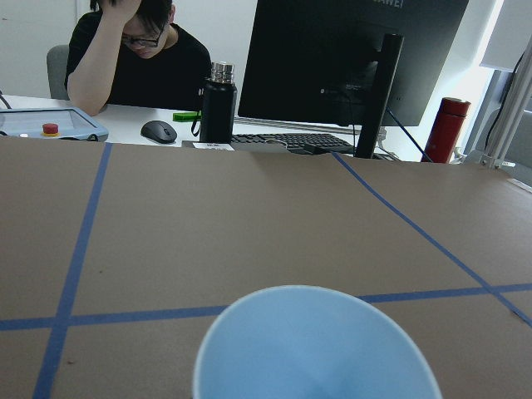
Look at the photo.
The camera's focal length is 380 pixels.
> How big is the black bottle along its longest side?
16.3 cm
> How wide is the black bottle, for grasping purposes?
6.7 cm
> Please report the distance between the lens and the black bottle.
77.6 cm
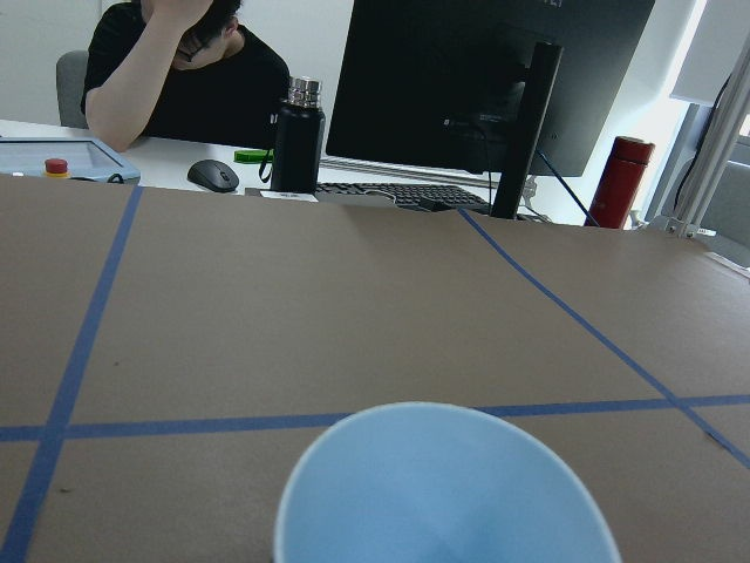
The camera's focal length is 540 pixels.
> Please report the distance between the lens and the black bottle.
77.1 cm
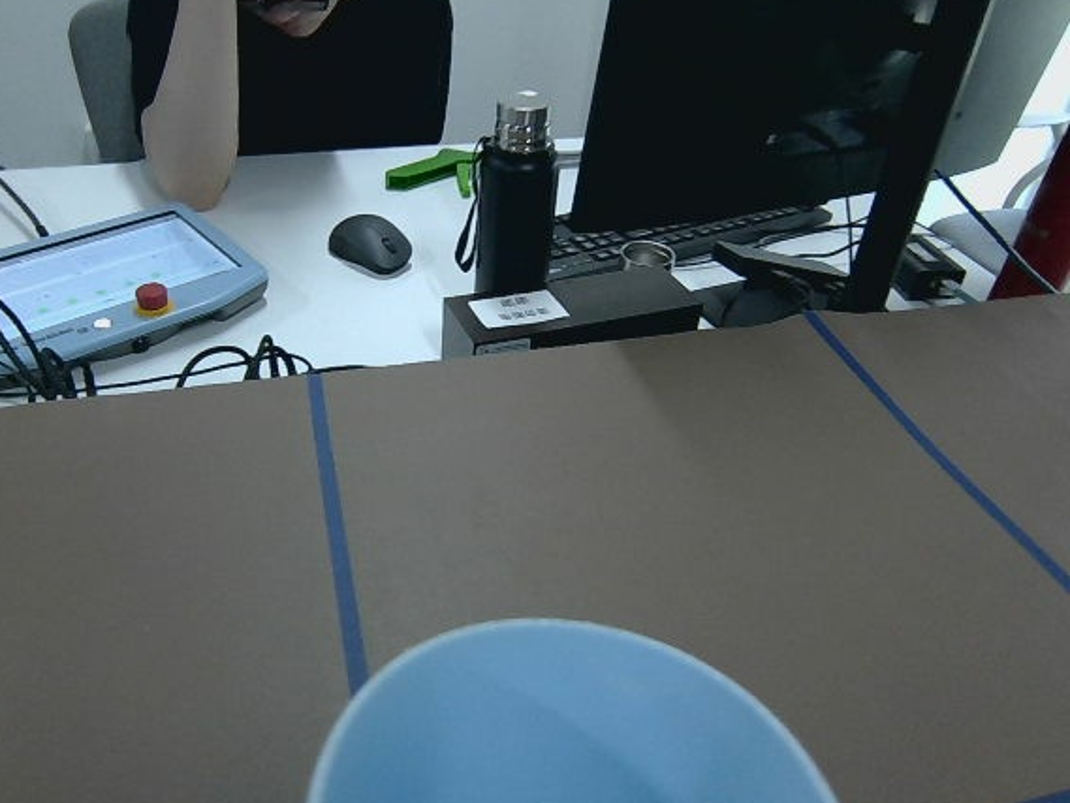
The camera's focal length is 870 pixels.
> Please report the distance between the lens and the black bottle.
68.7 cm
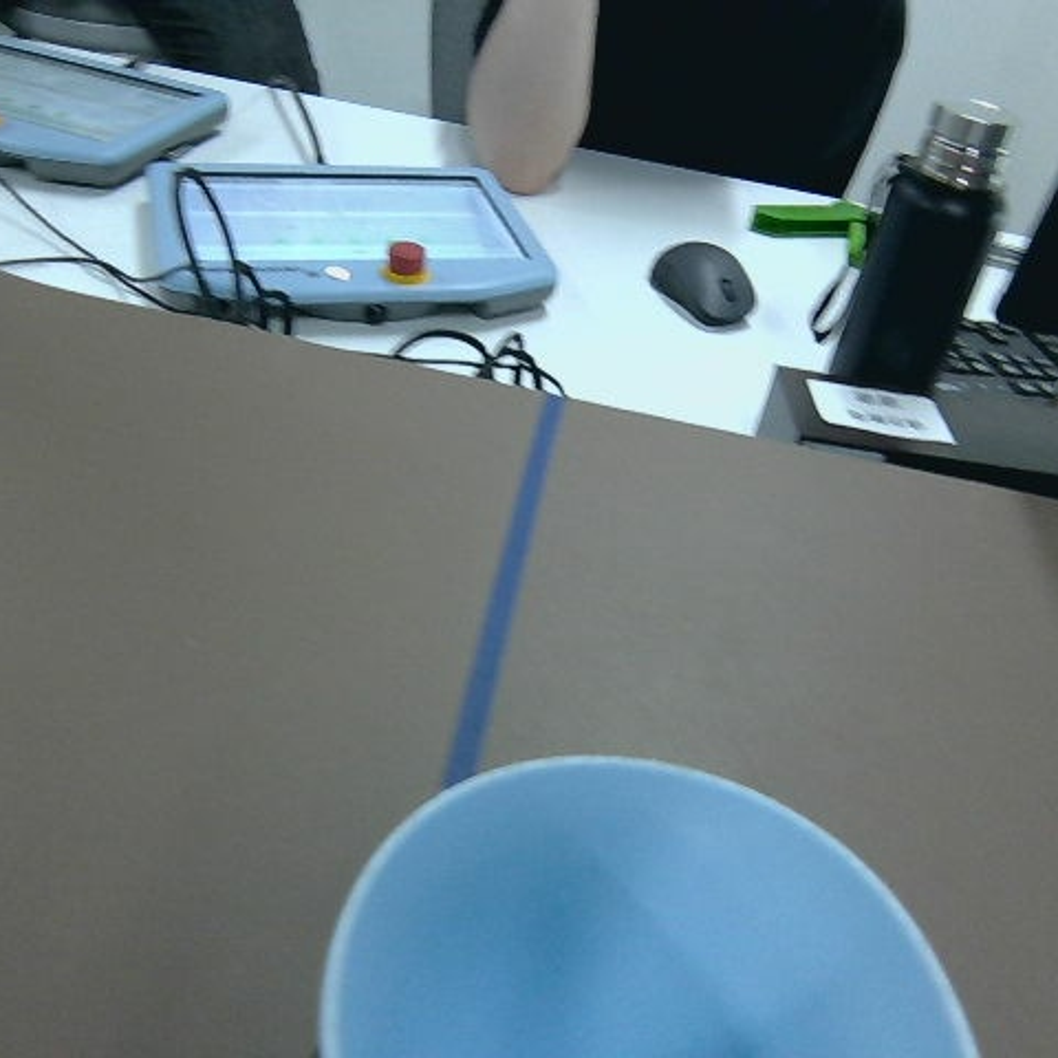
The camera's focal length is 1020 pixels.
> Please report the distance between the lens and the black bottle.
57.6 cm
